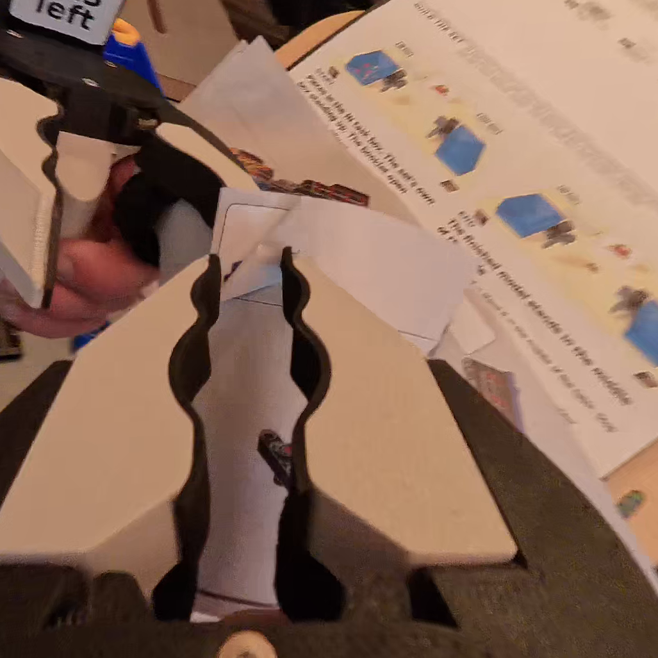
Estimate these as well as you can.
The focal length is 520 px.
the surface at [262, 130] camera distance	12 in
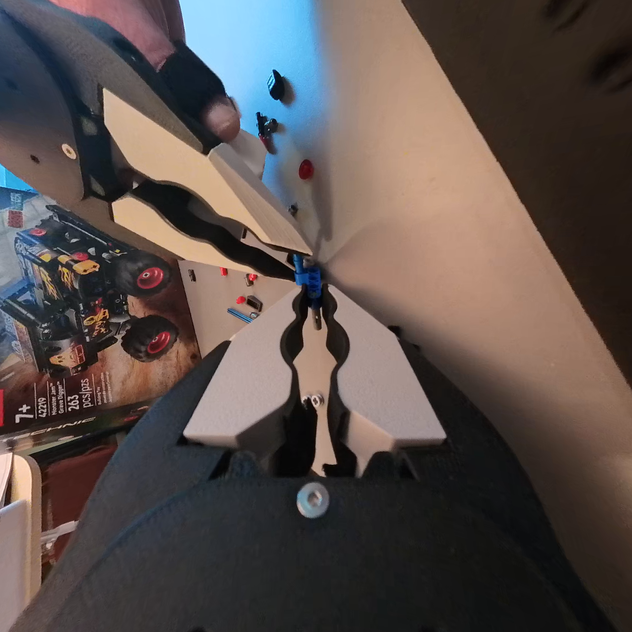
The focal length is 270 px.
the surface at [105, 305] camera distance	11 in
